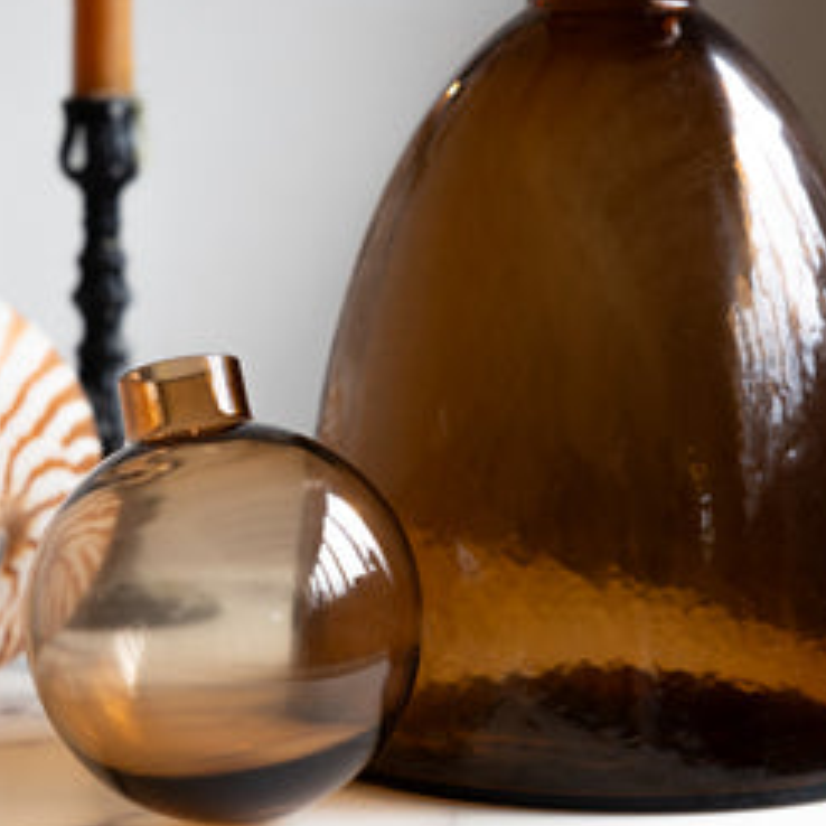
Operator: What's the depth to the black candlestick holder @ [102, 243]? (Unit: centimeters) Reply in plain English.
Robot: Approximately 124.2 centimeters.
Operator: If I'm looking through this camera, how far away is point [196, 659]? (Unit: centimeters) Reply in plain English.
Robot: Point [196, 659] sits about 86.0 centimeters away.
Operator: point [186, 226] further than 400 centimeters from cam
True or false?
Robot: False
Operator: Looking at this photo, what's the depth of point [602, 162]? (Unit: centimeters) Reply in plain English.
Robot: About 94.2 centimeters from the camera.
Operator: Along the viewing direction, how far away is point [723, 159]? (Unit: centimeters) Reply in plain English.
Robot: Somewhere near 94.2 centimeters.
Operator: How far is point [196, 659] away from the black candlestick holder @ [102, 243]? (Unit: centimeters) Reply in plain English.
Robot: My estimate is 40.0 centimeters.
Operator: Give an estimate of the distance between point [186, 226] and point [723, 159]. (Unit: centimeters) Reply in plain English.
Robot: About 75.9 centimeters, straight-line.
